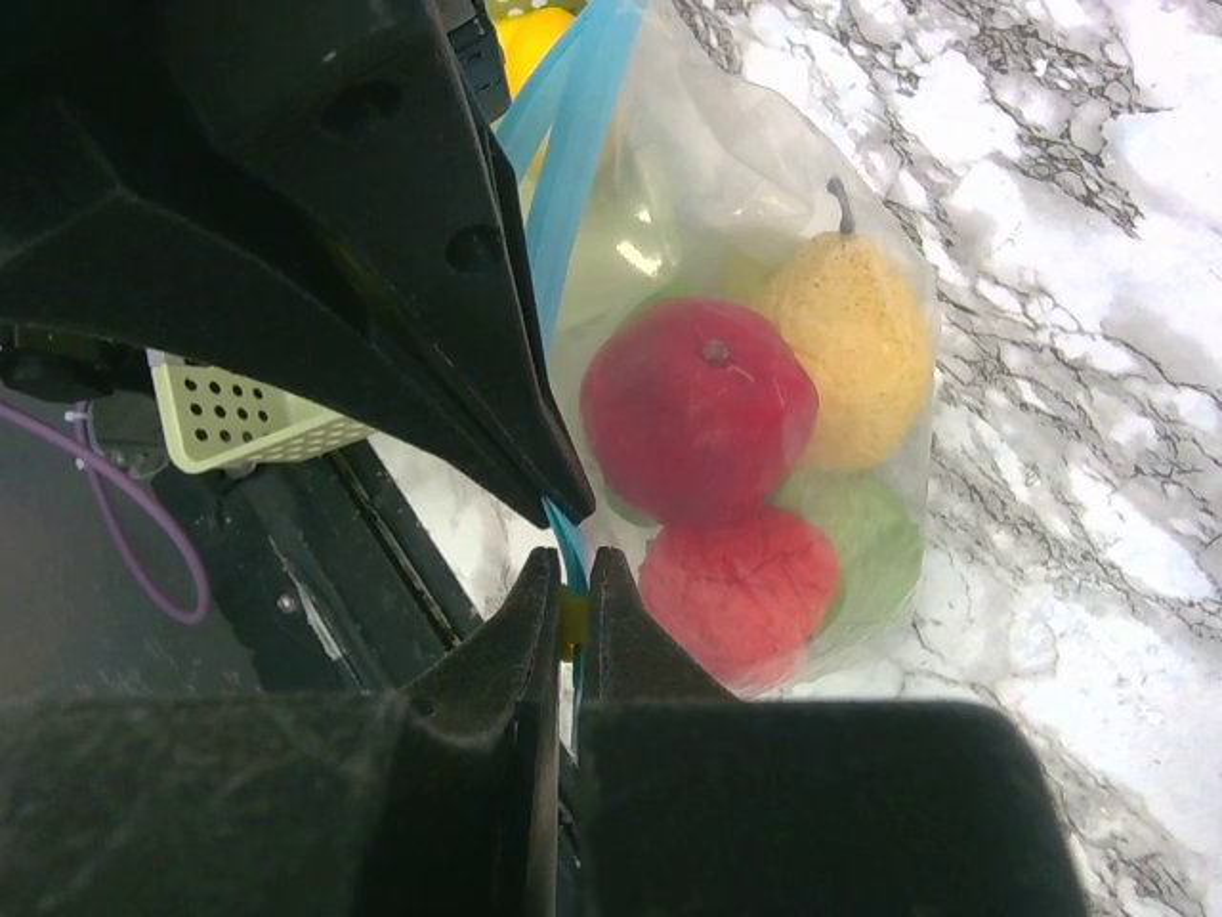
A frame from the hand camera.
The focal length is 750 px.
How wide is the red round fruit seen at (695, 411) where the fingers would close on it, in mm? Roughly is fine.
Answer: 67
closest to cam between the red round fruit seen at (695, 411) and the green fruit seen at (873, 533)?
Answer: red round fruit
